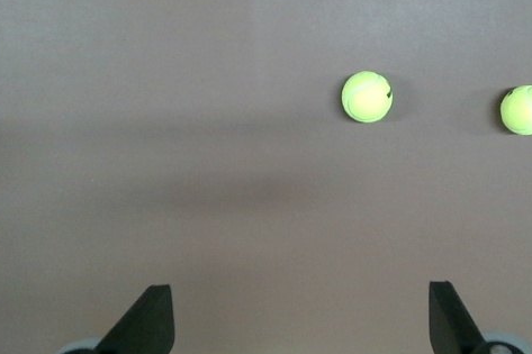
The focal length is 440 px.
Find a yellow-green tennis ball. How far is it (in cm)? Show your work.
Pixel: (366, 91)
Opposite edges: (367, 71), (367, 121)
Span in pixels = 121 - 71 = 50 px
Real span ≈ 6.5 cm
Distance = focal length · real span / span in pixels = 440 · 6.5 / 50 = 57.2 cm
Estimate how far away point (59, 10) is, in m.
0.591
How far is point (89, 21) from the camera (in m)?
0.594
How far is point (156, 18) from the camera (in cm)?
59.3
